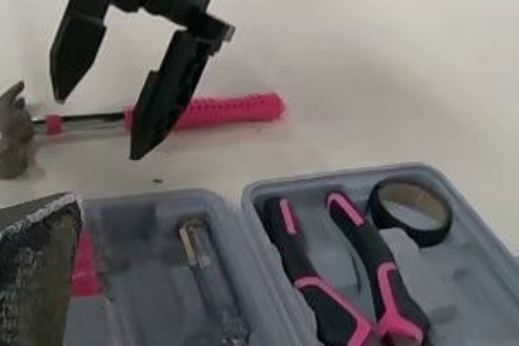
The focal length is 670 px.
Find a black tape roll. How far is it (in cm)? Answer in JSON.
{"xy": [423, 200], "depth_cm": 36.0}
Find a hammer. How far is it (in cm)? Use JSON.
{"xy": [11, 126], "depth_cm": 37.5}
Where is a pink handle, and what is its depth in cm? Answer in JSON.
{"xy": [258, 105], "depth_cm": 42.5}
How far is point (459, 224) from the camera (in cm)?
35.1
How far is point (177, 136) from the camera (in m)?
0.408
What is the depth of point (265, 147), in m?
0.410
